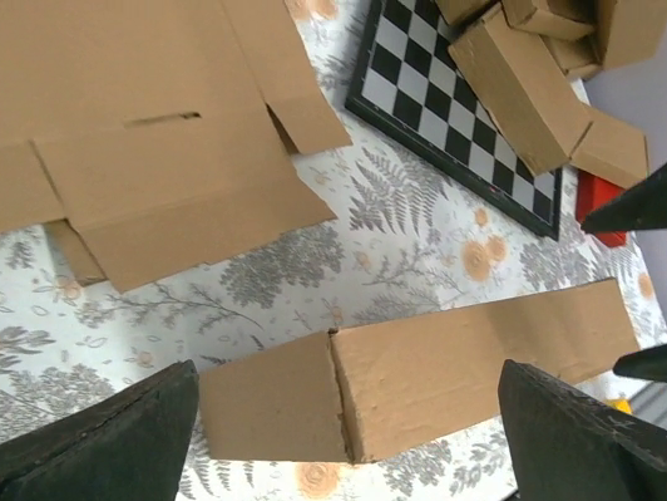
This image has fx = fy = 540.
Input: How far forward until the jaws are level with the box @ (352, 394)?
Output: 0.041 metres
